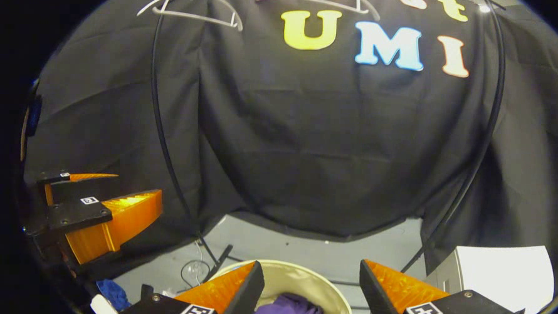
**Taking 170 cm as the threshold, is the point at [402, 145] beyond it from the camera? Yes or no?**
no

**Please determine how far apart the point at [444, 264] and the point at [402, 145] are.**
around 72.8 cm

**Tell me how far into the scene the point at [316, 182] sits, measured from the camera.**
around 112.4 cm

**How far is the point at [217, 68] from me, looking through this camera?**
around 107.2 cm

**Is distance camera to the point at [251, 44] smaller than 200 cm? Yes or no?**
yes

